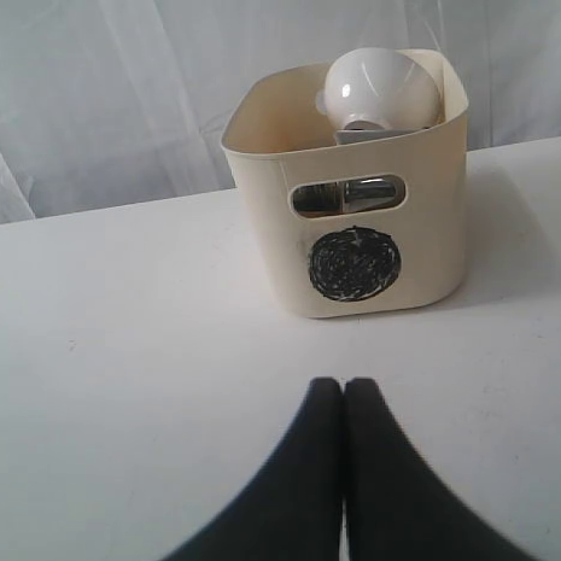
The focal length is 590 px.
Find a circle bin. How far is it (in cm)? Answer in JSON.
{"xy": [383, 258], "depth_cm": 42.0}
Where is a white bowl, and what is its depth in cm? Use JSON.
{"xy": [378, 89], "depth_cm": 50.7}
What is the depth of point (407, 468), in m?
0.083
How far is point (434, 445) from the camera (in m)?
0.337
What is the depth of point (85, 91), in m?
0.746
